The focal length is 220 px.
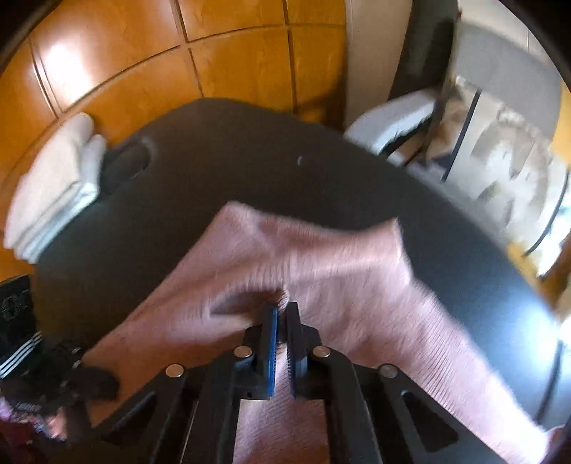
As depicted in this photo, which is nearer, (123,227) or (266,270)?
(266,270)

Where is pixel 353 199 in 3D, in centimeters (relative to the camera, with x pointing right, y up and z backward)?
(6.3, 4.2, -18.1)

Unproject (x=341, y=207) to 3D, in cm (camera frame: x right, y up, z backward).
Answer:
(5.1, 3.4, -17.7)

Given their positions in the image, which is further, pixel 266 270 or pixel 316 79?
pixel 316 79

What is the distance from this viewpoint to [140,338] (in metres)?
0.12

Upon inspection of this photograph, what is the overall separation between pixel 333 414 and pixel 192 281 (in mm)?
128

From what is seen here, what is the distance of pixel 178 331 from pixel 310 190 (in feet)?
0.51

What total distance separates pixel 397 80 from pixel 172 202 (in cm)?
82.3

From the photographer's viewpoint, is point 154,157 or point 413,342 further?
point 154,157

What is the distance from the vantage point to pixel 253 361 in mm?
76

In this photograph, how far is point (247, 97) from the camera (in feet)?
2.04

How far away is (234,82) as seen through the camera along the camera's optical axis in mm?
548

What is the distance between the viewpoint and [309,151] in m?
0.23

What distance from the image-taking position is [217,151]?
0.25 metres

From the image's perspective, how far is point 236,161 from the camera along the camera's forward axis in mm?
230

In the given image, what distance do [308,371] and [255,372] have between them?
2.0 cm

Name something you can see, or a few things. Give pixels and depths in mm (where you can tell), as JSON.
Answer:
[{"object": "wooden floor", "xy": [232, 61]}, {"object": "sweater", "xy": [321, 257], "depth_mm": 136}]

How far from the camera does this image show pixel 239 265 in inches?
5.64
